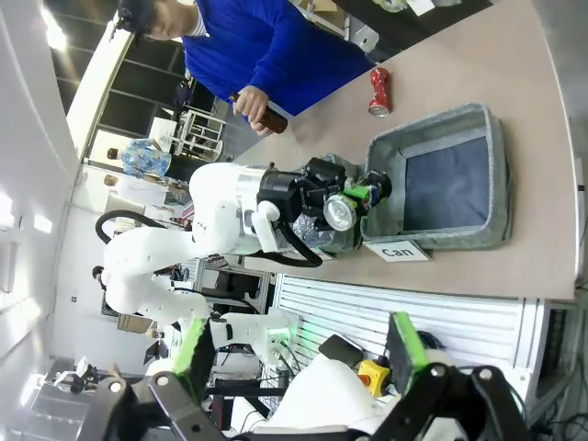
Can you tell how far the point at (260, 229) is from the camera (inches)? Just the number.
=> 21.0
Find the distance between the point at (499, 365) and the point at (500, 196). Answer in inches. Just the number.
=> 13.5
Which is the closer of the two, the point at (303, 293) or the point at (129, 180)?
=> point at (303, 293)
